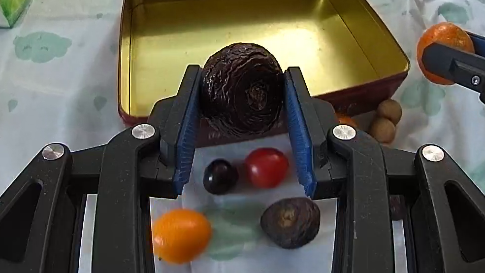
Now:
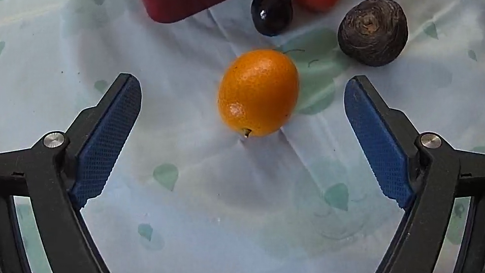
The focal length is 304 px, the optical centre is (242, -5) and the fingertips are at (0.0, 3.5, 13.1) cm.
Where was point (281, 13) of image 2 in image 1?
[226, 181]
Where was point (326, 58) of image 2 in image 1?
[247, 225]
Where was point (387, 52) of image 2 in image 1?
[291, 243]
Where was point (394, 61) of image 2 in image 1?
[297, 249]
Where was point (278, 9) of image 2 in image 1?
[224, 179]
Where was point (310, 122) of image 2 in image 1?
[213, 264]
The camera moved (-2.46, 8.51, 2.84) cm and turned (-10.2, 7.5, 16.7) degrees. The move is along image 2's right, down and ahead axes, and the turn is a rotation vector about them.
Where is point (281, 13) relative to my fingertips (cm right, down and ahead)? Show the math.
Match in image 1: (226, 181)
Lens distortion: too large to triangulate
Estimated depth ≈ 16.3 cm
Right of the camera = (x − centre x) × depth / focal length = (281 − 242) × 16.3 / 304 = 2.1 cm
Down from the camera = (y − centre y) × depth / focal length = (13 − (-5)) × 16.3 / 304 = 1.0 cm
From the fingertips = (right, down, depth) − fingertips = (2.1, 1.0, 16.3) − (0.0, 3.5, 13.1) = (2.1, -2.5, 3.2) cm
Is that point where the fingertips would close? no
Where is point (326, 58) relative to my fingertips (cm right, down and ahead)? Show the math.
Match in image 1: (247, 225)
Lens distortion: too large to triangulate
Estimated depth ≈ 15.9 cm
Right of the camera ≈ 4.6 cm
Down from the camera ≈ 3.5 cm
From the fingertips = (right, down, depth) − fingertips = (4.6, 3.5, 15.9) − (0.0, 3.5, 13.1) = (4.6, 0.0, 2.8) cm
Is that point where the fingertips would close? no
